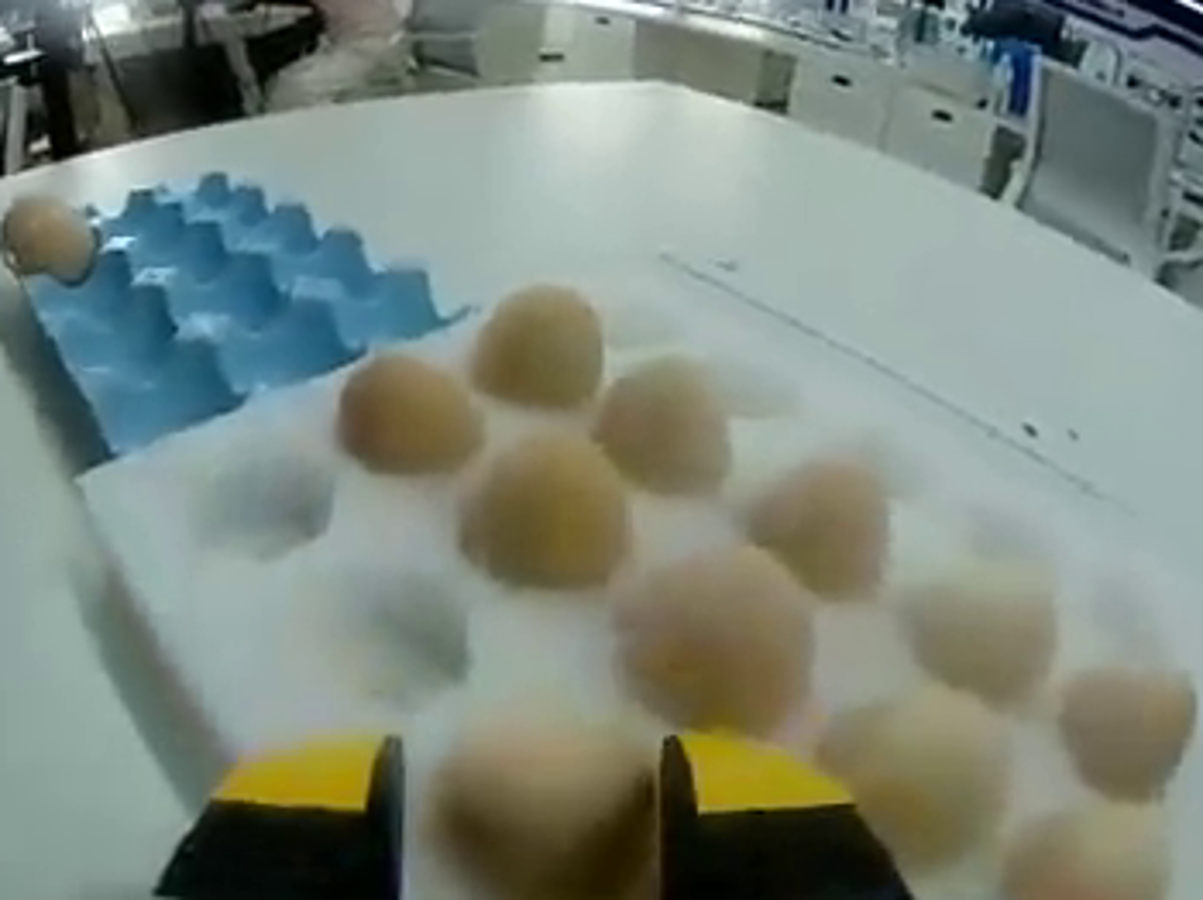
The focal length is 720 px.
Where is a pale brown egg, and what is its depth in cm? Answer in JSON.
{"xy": [407, 420], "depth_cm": 19.0}
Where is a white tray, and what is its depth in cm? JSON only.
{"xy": [307, 599], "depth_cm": 15.1}
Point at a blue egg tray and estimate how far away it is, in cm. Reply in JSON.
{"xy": [218, 293], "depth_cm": 27.0}
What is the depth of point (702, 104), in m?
0.86
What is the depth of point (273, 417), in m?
0.20
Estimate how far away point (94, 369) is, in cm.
22.0
